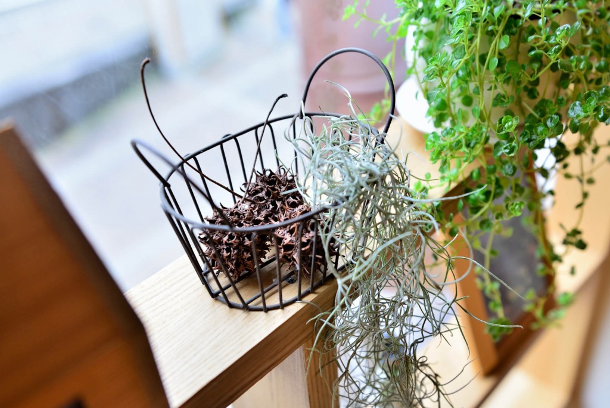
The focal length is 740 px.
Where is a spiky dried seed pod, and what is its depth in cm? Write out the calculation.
Position in the image: (233, 243)
Endpoints: (231, 277), (236, 206)
Size in the image = sqrt((236 - 231)^2 + (277 - 206)^2) = 71 px
Real size ≈ 3.2 cm
Depth = focal length * real size / size in the image = 740 * 3.2 / 71 = 33.4 cm
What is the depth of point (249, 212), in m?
0.342
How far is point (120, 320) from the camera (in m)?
0.234
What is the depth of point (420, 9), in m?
0.378
